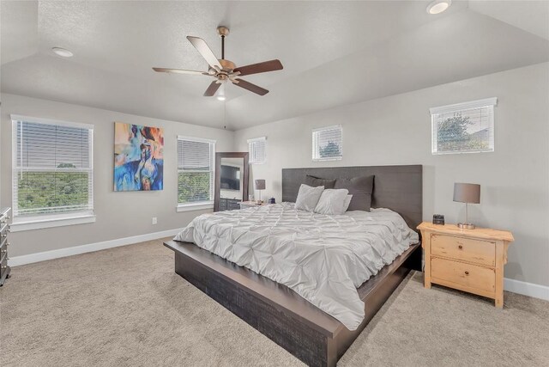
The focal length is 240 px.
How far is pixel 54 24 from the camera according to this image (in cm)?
245

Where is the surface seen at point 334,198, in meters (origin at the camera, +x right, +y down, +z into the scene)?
(0.89, 0.21, 3.53)

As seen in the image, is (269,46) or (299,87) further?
(299,87)

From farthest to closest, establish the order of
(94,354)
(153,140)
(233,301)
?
(153,140)
(233,301)
(94,354)

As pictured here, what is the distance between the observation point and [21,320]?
2191 mm

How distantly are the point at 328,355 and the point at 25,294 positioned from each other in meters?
3.30

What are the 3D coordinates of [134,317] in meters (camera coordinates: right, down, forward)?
(-1.31, 1.25, 2.24)

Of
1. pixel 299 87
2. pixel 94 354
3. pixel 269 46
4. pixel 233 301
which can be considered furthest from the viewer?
pixel 299 87

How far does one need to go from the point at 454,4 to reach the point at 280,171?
12.2 feet

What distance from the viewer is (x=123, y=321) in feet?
7.15

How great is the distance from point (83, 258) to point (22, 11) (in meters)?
3.28

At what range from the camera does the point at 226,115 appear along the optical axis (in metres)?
5.61

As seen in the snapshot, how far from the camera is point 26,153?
358cm

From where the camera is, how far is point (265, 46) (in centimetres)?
289

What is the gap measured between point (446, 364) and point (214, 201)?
502 cm

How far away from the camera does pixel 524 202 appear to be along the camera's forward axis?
8.79 feet

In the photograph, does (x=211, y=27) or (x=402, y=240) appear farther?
(x=402, y=240)

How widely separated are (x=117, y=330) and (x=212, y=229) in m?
1.21

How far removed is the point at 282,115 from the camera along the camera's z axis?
5.02m

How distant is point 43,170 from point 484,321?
5.88 meters

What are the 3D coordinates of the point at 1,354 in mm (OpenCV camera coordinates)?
(-2022, 1263, 1778)

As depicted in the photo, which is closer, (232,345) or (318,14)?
(232,345)

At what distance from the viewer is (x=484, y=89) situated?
2.91m
